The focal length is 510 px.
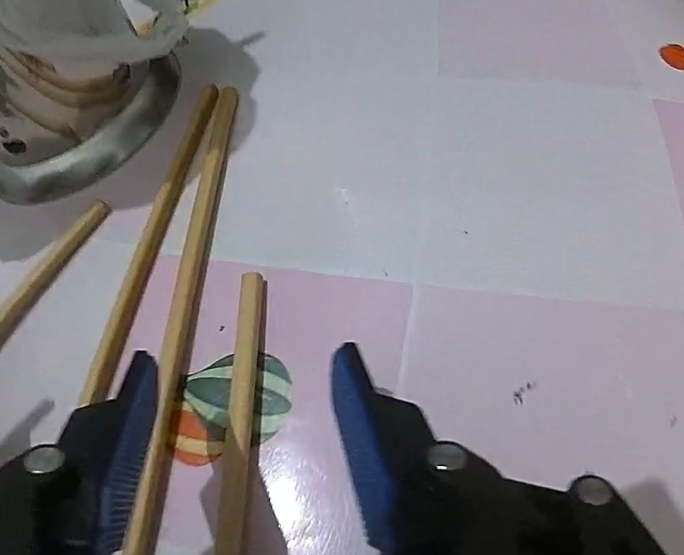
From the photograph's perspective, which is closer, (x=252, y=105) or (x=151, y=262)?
(x=151, y=262)

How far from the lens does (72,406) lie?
15.4cm

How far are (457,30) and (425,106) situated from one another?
5.8cm

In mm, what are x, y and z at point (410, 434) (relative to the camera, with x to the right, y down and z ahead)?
(13, 28, 90)

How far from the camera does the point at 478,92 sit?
201 millimetres

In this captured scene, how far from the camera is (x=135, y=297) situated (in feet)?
0.56

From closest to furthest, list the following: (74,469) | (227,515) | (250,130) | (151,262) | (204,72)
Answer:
(74,469), (227,515), (151,262), (250,130), (204,72)

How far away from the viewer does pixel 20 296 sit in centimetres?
17.3

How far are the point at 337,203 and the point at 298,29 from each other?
114 mm

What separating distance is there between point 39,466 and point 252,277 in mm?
104

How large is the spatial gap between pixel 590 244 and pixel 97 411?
0.514ft

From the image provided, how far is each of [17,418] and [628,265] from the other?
8.70 inches

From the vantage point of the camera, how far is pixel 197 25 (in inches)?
9.93

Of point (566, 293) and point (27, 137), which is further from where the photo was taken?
point (27, 137)

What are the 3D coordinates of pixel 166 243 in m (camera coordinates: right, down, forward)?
(-0.065, -0.013, 0.182)

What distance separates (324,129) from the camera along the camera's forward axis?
7.90 inches

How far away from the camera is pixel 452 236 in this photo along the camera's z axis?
0.17m

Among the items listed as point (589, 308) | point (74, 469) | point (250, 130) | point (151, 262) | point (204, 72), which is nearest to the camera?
point (74, 469)

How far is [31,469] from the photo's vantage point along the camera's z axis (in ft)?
0.22

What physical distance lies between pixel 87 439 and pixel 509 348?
119 mm

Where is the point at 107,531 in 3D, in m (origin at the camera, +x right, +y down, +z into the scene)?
(-0.034, 0.040, 0.066)

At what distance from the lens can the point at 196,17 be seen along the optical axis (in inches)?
10.08

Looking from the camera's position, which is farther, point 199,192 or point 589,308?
point 199,192
